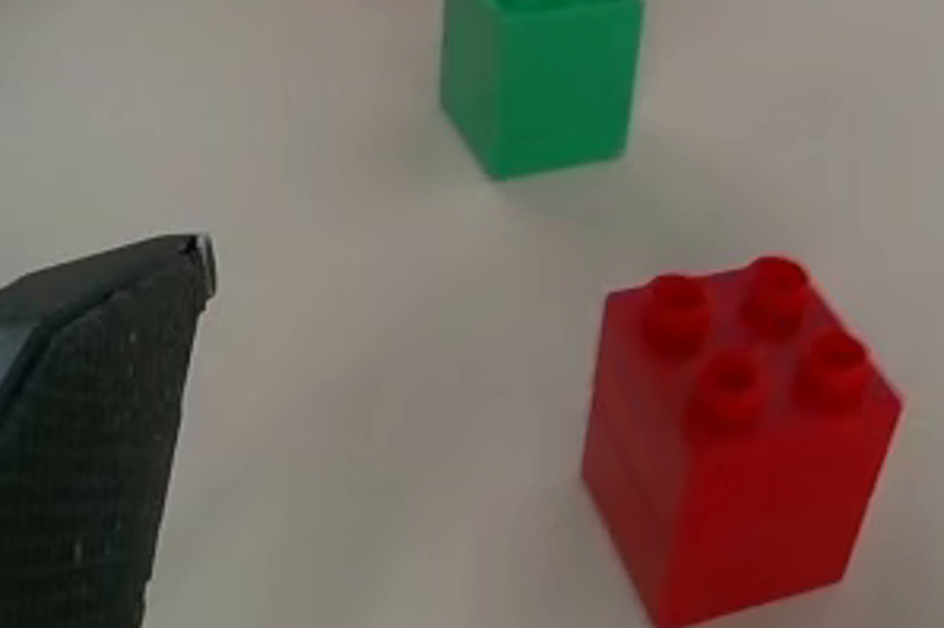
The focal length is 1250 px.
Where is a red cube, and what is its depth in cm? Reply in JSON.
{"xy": [746, 413], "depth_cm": 15.6}
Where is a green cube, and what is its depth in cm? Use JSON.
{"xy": [540, 45], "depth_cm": 24.6}
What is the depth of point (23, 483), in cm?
6.8
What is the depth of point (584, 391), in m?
0.21
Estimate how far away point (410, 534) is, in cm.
18.4
